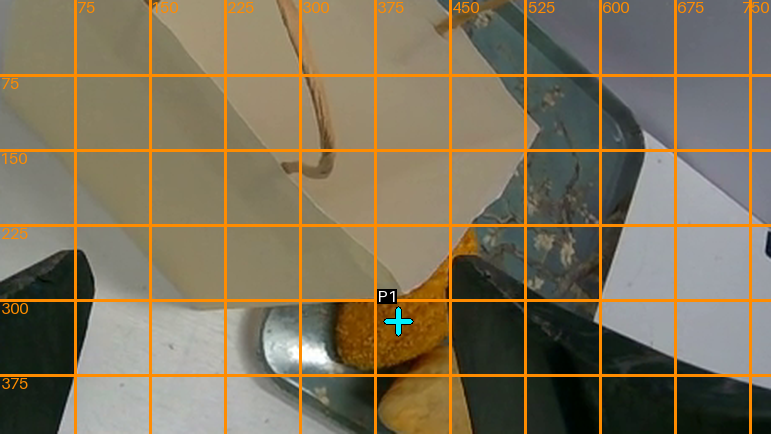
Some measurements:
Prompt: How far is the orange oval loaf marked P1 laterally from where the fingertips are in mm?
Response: 88 to the right

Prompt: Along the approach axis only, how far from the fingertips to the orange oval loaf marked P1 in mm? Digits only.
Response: 165

